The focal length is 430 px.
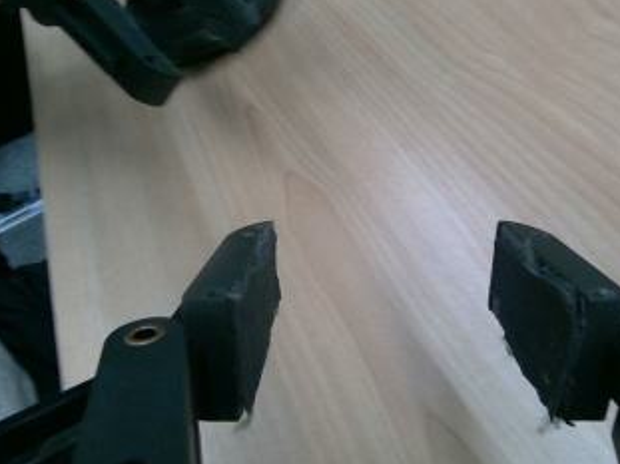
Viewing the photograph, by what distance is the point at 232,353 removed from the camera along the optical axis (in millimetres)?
74

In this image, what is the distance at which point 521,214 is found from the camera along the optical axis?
17.5cm

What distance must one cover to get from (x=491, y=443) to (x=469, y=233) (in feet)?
0.262

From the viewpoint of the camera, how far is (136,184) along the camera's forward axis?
241mm

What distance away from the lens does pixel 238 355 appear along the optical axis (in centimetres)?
7.4

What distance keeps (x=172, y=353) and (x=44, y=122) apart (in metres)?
0.280

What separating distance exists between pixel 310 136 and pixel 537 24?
14.2cm

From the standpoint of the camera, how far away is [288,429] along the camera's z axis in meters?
0.157

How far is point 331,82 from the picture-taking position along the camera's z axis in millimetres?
244

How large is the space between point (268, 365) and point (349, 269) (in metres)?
0.050

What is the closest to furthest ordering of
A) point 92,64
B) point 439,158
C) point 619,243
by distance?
point 619,243
point 439,158
point 92,64

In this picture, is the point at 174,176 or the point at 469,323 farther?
the point at 174,176

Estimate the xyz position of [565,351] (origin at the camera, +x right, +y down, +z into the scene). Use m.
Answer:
(0.043, 0.020, 0.069)

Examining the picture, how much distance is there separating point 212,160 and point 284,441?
14.5 cm

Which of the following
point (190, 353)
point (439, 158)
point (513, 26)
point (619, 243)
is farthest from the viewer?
point (513, 26)

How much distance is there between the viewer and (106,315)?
0.202 m

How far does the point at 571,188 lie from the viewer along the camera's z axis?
0.176 metres

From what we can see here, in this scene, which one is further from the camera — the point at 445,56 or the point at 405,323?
the point at 445,56

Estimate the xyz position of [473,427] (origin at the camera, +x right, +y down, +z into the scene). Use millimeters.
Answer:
(55, 66, 141)

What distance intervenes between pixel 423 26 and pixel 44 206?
0.778ft

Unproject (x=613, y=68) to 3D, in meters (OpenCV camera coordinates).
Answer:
(0.151, -0.082, 0.201)

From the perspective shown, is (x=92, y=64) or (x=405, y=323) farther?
(x=92, y=64)

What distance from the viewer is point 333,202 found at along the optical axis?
0.664ft
